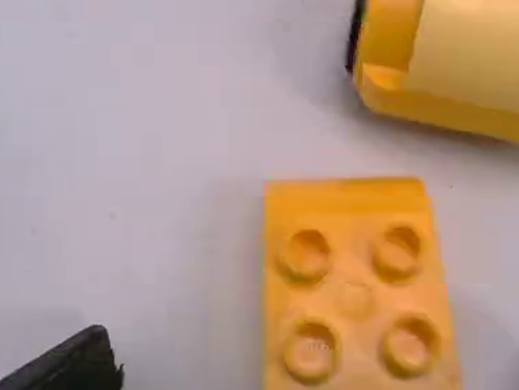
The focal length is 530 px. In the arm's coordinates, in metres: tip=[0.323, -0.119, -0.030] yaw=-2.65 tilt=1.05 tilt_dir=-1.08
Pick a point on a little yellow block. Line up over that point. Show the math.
Little yellow block: pixel (363, 332)
Where the gripper would land: (342, 351)
Gap right in the image ≈ 0.004 m
Gap up in the image ≈ 0.000 m
Image right, in the arm's axes = (cos(yaw), sin(yaw)) = (cos(-2.65), sin(-2.65)) = (-0.882, -0.472)
Image up, in the arm's axes = (-sin(yaw), cos(yaw)) = (0.472, -0.882)
Move = gap right × image right + gap up × image up = 0.004 × (-0.882, -0.472) + 0.000 × (0.472, -0.882) = (-0.004, -0.002) m
Target = tip + move = (0.323, -0.119) + (-0.004, -0.002) = (0.319, -0.121) m
Length of the move = √((-0.004)² + (-0.002)²) = 0.004 m
Lined up to begin with (within 0.02 m)? 0.004 < 0.02, so yes
